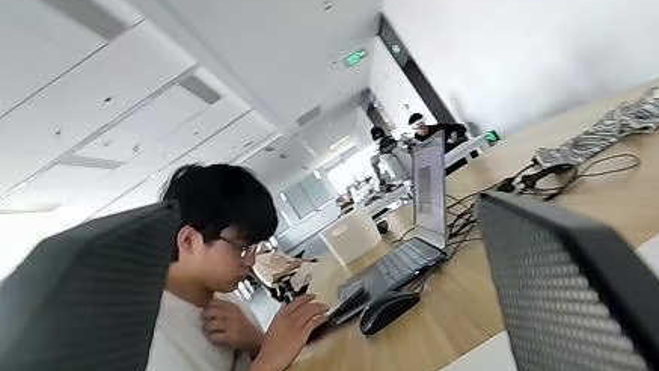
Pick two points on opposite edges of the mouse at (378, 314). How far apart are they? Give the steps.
Physical size: about 9.5 cm
Opposite edges: (361, 328), (408, 293)
Size in the image = sqrt((408 - 361)^2 + (328 - 293)^2) = 59 px
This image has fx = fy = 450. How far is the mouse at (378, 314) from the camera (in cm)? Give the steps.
Depth = focal length * physical size / size in the image = 450 * 9.5 / 59 = 72.5 cm
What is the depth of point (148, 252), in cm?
8.5
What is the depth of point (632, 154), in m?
0.73
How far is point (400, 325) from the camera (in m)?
0.68
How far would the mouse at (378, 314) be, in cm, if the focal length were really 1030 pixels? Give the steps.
Depth = focal length * physical size / size in the image = 1030 * 9.5 / 59 = 165.8 cm
